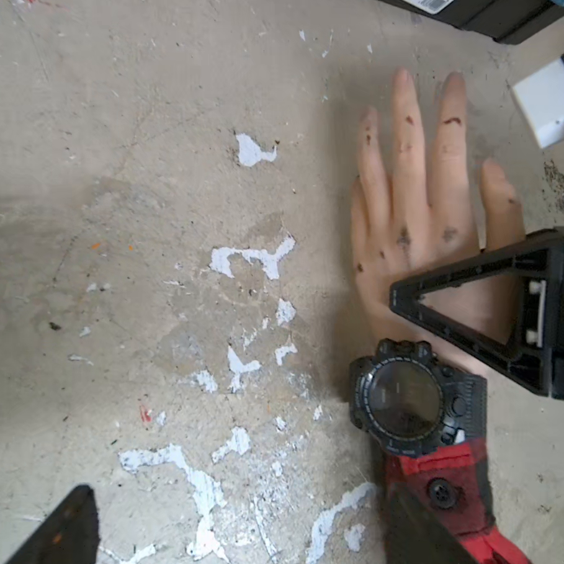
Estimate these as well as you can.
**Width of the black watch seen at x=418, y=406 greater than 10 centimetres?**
No

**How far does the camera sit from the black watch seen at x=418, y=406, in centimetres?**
The black watch seen at x=418, y=406 sits about 21.7 centimetres away.

